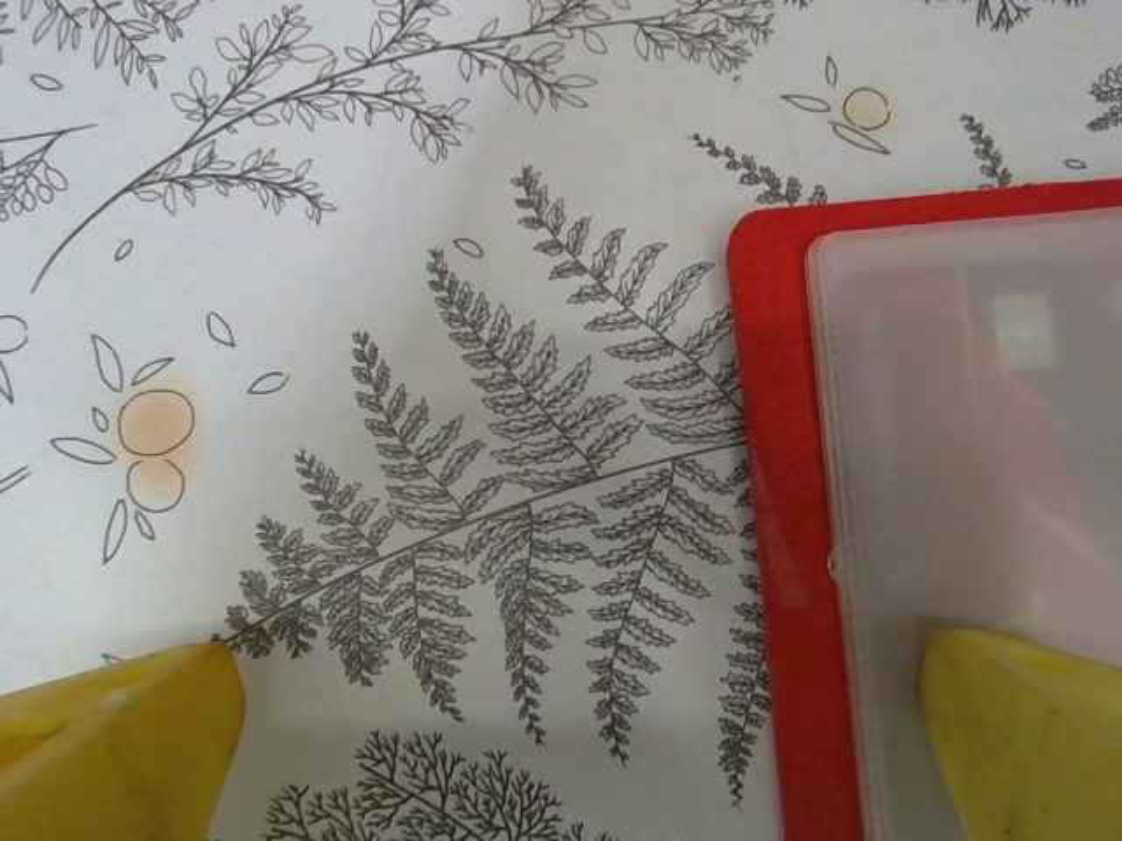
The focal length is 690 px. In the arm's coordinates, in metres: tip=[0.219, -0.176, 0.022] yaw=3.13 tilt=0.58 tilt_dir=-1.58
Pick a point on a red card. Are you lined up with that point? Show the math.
Red card: at (819, 796)
Spot straight below the gripper: (580, 656)
Gap right in the picture ≈ 0.034 m
Gap up in the picture ≈ -0.020 m
Picture right, in the arm's axes = (cos(yaw), sin(yaw)) = (cos(3.13), sin(3.13)) = (-1.000, 0.012)
Picture up, in the arm's axes = (-sin(yaw), cos(yaw)) = (-0.012, -1.000)
Move = gap right × picture right + gap up × picture up = 0.034 × (-1.000, 0.012) + (-0.020) × (-0.012, -1.000) = (-0.034, 0.020) m
New position = tip + move = (0.219, -0.176) + (-0.034, 0.020) = (0.185, -0.156) m
Length of the move = √((-0.034)² + 0.020²) = 0.039 m
Lined up (within 0.02 m)? 0.039 ≥ 0.02, so no
